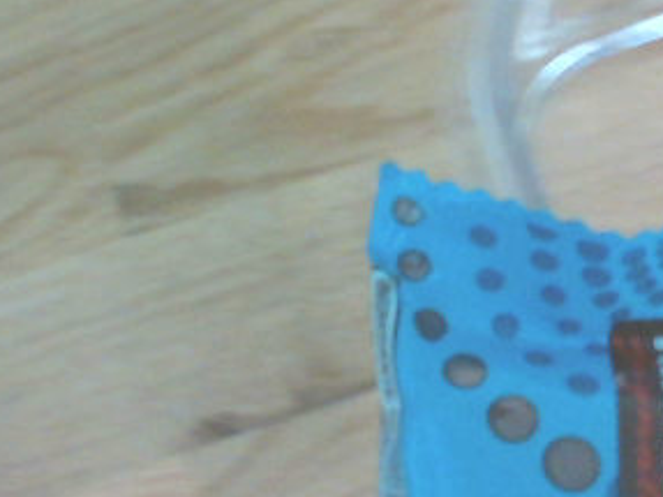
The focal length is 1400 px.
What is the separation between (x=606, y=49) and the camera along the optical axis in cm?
32.4

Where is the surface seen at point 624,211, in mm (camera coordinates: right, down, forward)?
(64, -8, 316)

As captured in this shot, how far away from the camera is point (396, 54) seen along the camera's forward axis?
1.059 feet

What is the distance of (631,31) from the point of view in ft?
1.065

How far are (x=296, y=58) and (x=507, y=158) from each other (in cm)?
5.2

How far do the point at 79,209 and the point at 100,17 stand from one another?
0.045m

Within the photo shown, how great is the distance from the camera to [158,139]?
0.315 m

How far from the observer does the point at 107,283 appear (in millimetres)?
311

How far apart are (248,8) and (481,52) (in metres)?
0.054

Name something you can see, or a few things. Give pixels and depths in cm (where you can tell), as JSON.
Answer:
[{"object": "container", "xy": [523, 21], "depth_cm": 32.5}, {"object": "protein bar", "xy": [569, 486]}]

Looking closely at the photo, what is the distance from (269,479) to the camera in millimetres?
306

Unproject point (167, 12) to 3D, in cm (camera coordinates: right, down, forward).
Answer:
(-3.8, -5.4, 31.9)

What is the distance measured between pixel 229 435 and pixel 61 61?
93 millimetres

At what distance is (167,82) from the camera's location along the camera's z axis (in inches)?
12.49

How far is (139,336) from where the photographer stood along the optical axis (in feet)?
1.019
